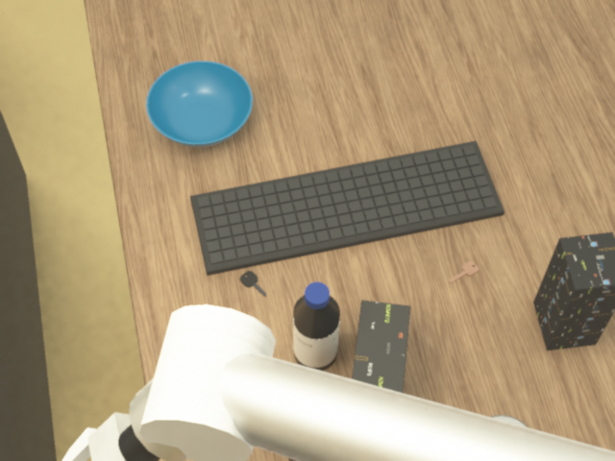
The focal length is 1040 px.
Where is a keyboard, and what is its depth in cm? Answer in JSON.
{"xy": [343, 206], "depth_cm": 149.0}
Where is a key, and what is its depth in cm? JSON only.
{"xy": [251, 281], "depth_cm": 144.1}
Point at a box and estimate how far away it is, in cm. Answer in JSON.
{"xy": [578, 291], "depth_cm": 124.9}
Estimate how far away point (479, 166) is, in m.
1.528
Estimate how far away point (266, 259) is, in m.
1.449
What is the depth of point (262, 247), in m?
1.457
